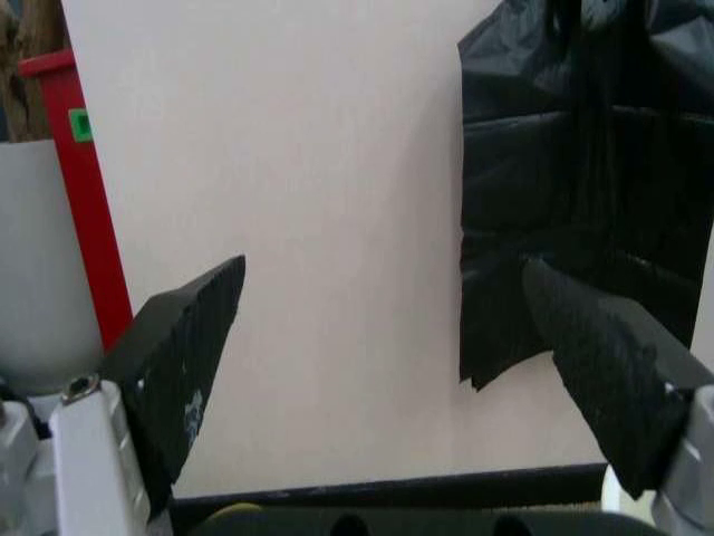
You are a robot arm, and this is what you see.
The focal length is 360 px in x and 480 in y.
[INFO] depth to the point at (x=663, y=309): 45.2 cm
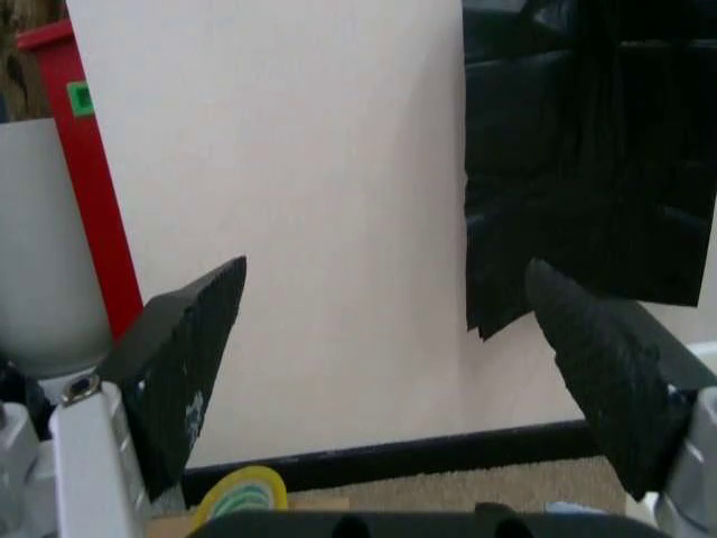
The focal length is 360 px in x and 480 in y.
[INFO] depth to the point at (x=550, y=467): 57.8 cm
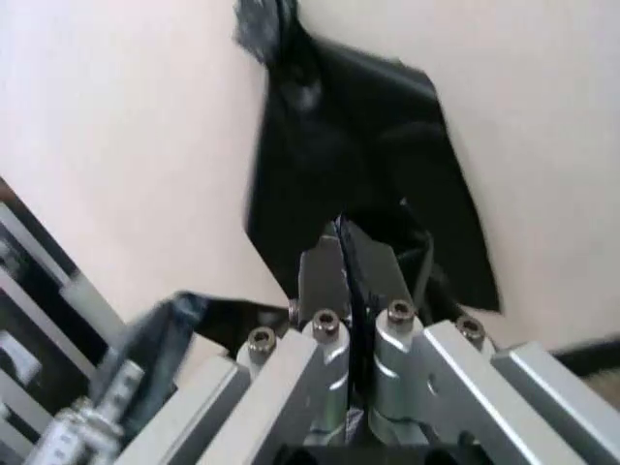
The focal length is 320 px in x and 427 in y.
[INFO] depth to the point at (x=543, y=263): 46.6 cm
